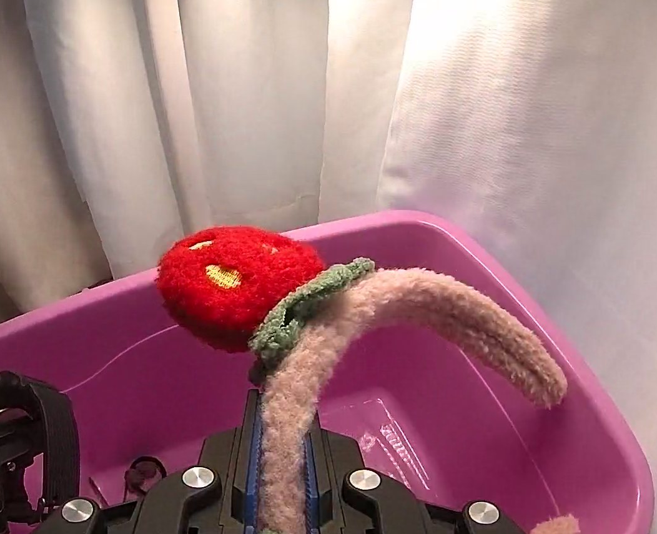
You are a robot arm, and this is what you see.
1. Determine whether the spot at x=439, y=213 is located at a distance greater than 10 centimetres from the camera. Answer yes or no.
Yes
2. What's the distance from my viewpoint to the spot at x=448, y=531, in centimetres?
6.4 centimetres
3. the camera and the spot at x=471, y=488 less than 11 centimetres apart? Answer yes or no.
No
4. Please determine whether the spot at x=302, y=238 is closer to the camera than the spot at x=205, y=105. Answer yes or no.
Yes
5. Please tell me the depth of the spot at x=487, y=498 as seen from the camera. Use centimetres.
23.2 centimetres
